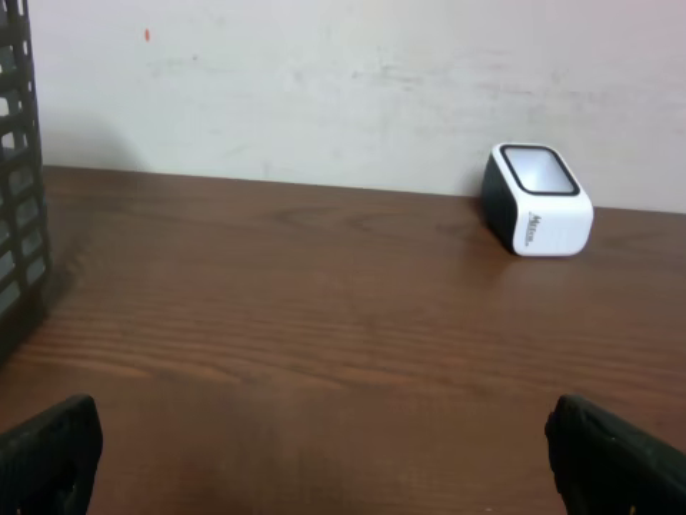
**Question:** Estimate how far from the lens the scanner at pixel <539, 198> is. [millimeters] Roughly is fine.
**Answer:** 464

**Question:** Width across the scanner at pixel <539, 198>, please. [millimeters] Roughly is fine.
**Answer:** 118

